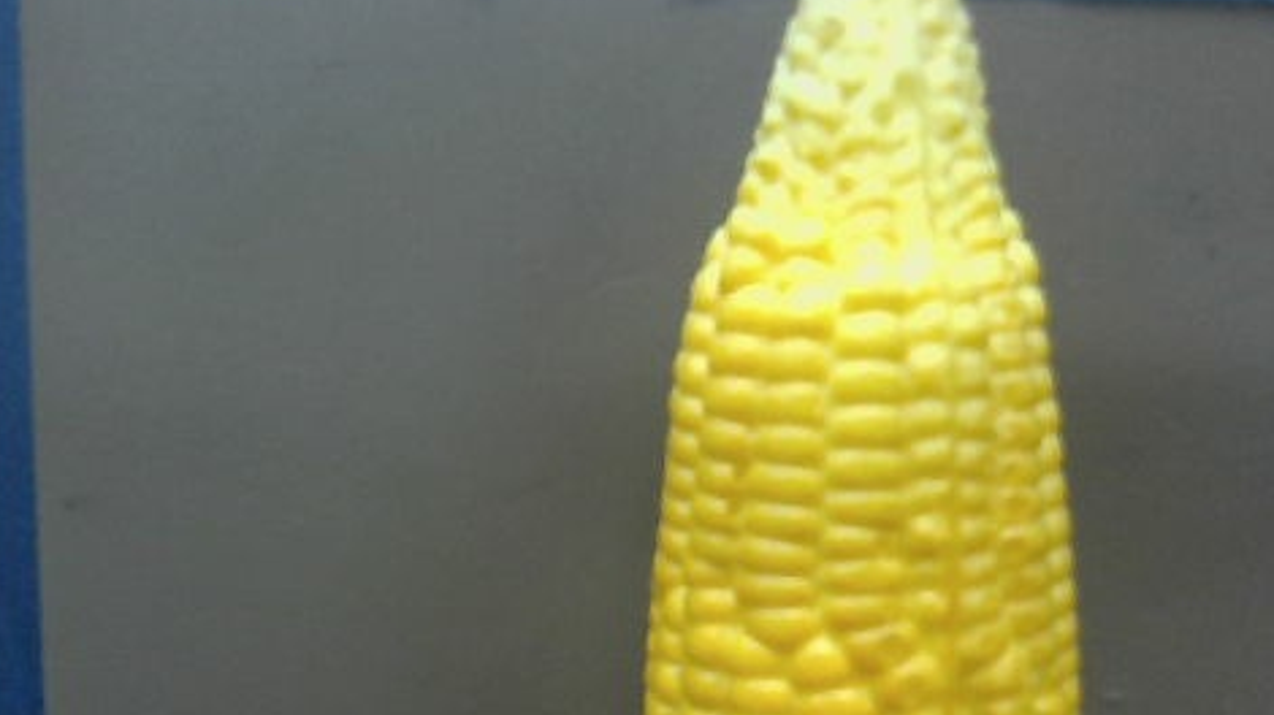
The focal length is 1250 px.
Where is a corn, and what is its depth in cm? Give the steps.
Pixel: (863, 713)
Edges: (663, 522), (1066, 534)
Apparent size = √((1066 - 663)² + (534 - 522)²) = 403 px
True size ≈ 4.1 cm
Distance from the camera = focal length · true size / apparent size = 1250 · 4.1 / 403 = 12.7 cm
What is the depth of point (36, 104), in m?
0.167
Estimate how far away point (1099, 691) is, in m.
0.162
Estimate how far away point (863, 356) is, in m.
0.120
